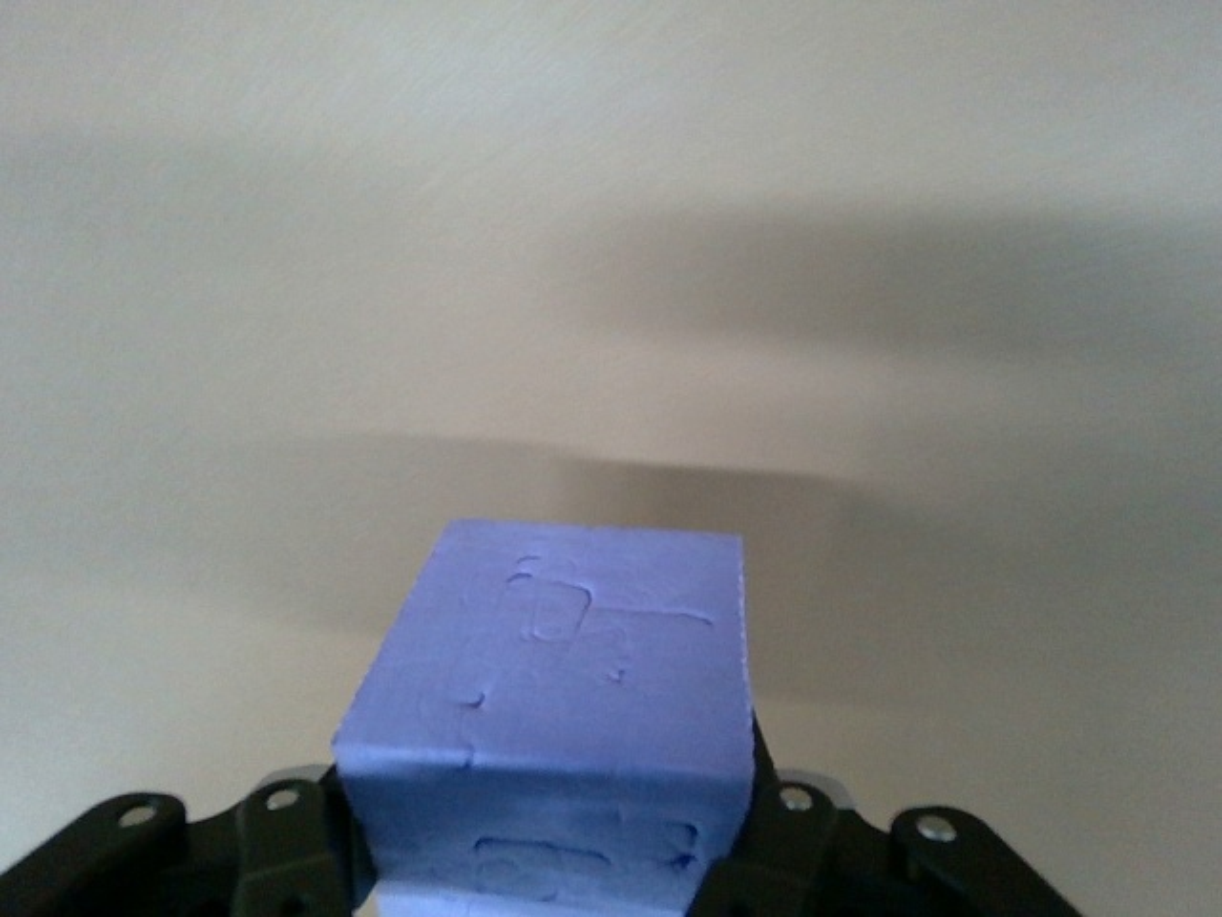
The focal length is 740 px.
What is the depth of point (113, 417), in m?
0.234
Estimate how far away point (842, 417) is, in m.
0.203
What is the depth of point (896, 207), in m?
0.182
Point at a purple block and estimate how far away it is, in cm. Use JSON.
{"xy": [545, 734], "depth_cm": 10.5}
